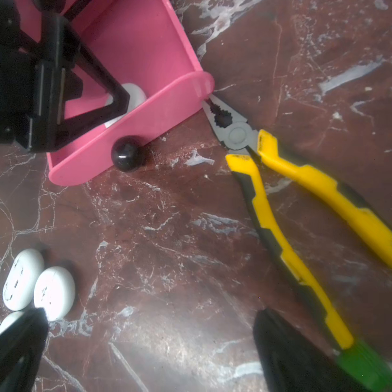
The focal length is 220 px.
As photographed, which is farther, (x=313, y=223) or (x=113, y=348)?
(x=113, y=348)

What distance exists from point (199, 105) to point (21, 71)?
0.447 ft

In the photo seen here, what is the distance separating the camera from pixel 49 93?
0.346ft

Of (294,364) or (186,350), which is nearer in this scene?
(294,364)

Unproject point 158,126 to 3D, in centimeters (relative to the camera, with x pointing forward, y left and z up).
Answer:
(19.9, 3.6, 5.9)

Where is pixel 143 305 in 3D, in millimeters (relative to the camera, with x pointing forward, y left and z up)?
(189, 47, -89)

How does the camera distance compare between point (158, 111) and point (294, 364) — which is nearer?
point (294, 364)

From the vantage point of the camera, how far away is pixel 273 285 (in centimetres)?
16.6

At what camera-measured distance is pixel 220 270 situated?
0.581 ft

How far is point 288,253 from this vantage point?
15.2 cm

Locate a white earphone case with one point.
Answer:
[135, 95]

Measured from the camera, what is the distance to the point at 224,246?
18.0cm

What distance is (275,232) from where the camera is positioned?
0.16m

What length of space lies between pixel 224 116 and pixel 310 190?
7.7 centimetres

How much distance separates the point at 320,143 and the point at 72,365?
281 mm

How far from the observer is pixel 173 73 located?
210 millimetres

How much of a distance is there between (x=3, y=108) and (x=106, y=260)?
0.15 m

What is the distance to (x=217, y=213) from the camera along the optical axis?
186mm
